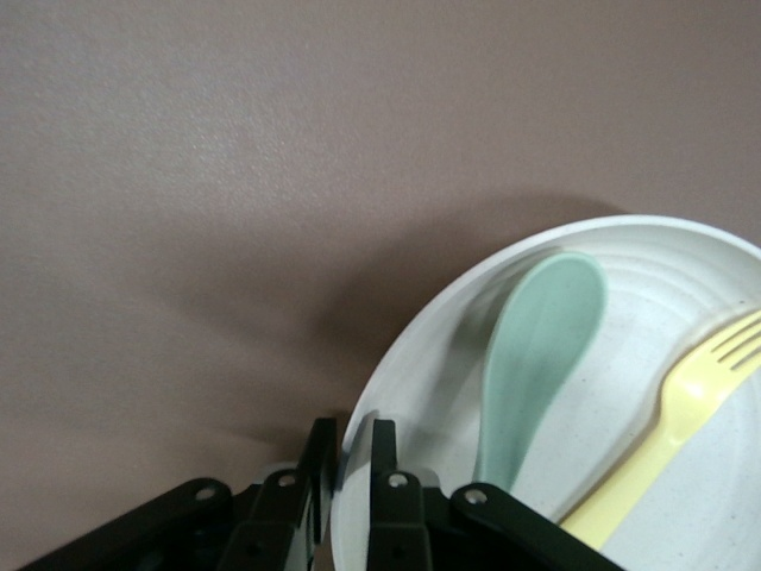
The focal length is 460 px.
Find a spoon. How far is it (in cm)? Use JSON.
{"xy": [535, 357], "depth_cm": 15.7}
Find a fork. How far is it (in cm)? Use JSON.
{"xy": [672, 416], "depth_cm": 16.9}
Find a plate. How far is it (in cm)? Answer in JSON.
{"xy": [648, 280], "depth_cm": 16.0}
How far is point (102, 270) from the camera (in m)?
0.151
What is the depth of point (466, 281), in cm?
14.3
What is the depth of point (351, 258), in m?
0.163
